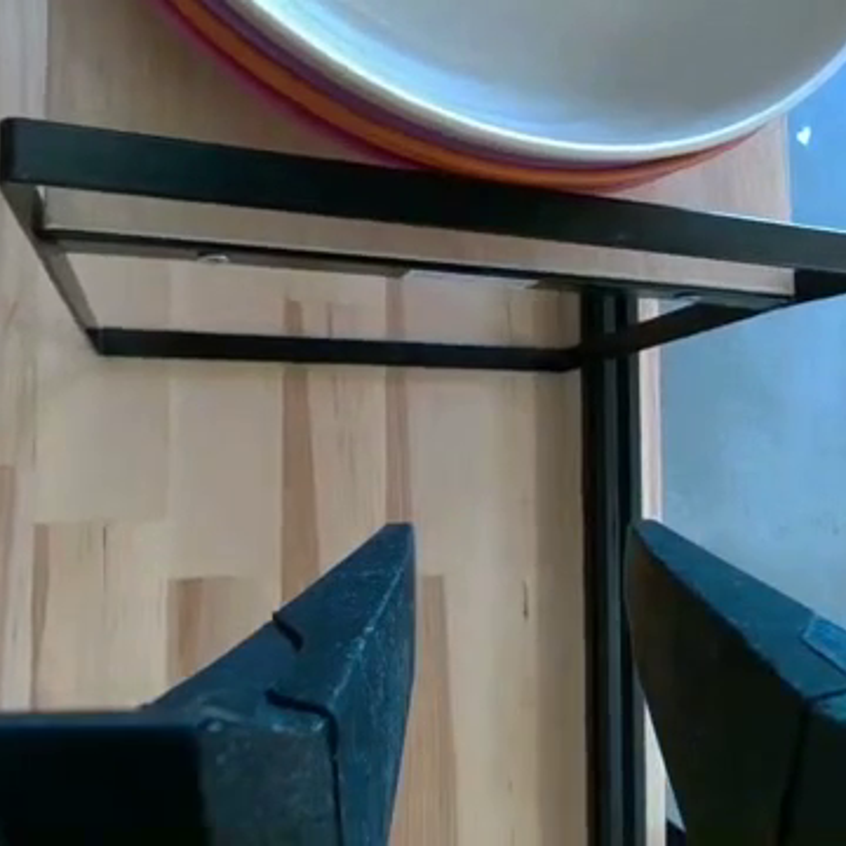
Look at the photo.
(1) How much must you move, and which ways, to put your fingers on the matte cream plate at (553,81)? (in millimetres) Roughly is fine. Return JSON. Use signs: + is left and up and forward.
Solution: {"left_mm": -10, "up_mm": 68, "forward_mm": 87}
